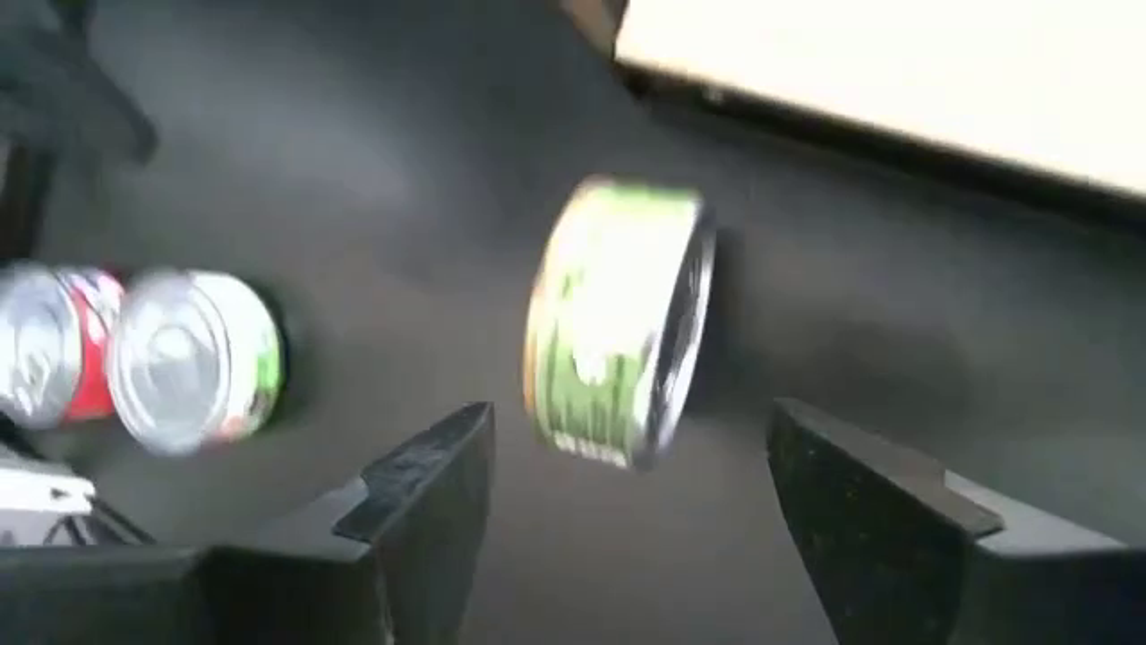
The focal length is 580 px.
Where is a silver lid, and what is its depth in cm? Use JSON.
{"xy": [42, 343], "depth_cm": 30.3}
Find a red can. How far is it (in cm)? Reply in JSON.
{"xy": [58, 301], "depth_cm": 30.0}
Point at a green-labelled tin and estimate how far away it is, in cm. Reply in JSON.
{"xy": [615, 328], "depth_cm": 15.1}
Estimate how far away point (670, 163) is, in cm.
22.0
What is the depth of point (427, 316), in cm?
25.9
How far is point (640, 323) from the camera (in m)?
0.150
